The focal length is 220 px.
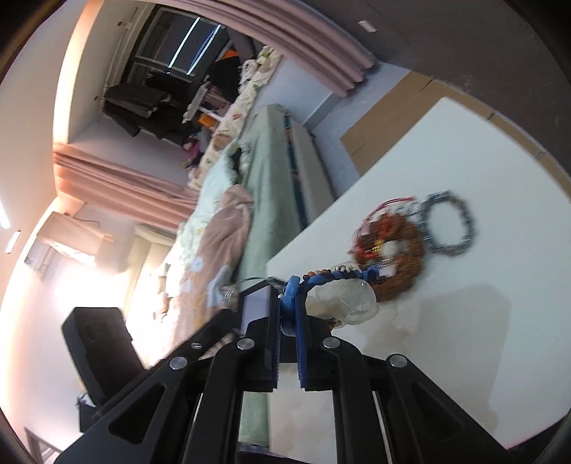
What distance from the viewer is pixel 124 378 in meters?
0.13

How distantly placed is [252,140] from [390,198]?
1.09 m

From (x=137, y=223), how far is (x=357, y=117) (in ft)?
8.59

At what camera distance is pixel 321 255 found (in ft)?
1.07

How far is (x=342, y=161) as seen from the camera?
116.5 centimetres

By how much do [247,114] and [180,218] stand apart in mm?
1362

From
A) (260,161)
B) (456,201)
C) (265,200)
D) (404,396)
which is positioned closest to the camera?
(404,396)

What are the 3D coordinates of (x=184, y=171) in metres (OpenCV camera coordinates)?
(-1.170, -0.849, 2.248)

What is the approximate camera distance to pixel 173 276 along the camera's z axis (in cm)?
143.0

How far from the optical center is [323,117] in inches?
61.50

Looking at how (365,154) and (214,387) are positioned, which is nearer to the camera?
(214,387)

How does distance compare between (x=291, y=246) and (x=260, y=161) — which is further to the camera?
(x=260, y=161)

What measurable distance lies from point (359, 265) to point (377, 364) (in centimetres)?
18.1

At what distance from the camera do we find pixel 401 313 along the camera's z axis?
0.615 feet

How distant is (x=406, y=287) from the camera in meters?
0.18

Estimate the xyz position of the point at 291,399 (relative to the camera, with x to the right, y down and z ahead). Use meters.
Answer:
(0.008, 0.221, 0.255)

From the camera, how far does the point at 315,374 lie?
6.8 centimetres

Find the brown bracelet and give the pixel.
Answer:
(396, 246)
